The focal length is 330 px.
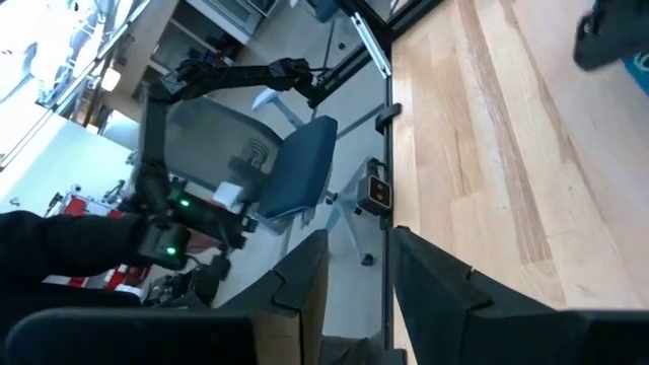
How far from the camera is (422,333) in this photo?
79 millimetres

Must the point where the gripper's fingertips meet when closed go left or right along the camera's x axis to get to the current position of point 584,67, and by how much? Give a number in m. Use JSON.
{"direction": "right", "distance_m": 0.159}

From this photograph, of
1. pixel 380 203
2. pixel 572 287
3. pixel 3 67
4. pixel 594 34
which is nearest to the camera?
pixel 594 34

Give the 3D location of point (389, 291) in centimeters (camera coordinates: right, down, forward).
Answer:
(8.4, 13.8, 42.5)

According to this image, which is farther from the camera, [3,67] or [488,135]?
[3,67]

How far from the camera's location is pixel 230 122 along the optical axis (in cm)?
171.1

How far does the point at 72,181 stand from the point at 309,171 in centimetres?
469.4

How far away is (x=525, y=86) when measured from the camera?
0.41 m

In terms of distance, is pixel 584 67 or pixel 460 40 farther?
pixel 460 40

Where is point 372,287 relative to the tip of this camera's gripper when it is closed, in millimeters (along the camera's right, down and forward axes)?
(215, 468, 1452)

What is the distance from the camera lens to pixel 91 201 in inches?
180.28

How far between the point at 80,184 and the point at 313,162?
4.67m

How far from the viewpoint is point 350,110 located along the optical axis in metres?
2.54

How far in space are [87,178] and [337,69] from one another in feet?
16.92

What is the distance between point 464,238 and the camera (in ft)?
1.23

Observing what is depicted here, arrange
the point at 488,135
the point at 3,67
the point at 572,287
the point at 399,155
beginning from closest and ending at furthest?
1. the point at 572,287
2. the point at 488,135
3. the point at 399,155
4. the point at 3,67

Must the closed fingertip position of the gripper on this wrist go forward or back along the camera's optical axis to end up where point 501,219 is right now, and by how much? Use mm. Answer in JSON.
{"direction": "forward", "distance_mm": 243}

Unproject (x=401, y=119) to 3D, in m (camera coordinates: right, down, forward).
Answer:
(0.134, -0.117, 0.582)

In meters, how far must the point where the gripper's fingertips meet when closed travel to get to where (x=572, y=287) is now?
0.27

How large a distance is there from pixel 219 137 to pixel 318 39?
2.50m

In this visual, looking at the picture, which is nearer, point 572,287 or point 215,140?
point 572,287

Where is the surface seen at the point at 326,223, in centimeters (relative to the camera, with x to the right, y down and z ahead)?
(0.5, 23.8, 204.3)

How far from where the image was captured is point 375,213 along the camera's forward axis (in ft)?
1.60

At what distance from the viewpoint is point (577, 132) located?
13.05 inches

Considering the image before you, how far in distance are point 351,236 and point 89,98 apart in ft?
16.63

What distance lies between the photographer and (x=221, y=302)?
2.76 m

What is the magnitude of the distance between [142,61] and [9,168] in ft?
7.56
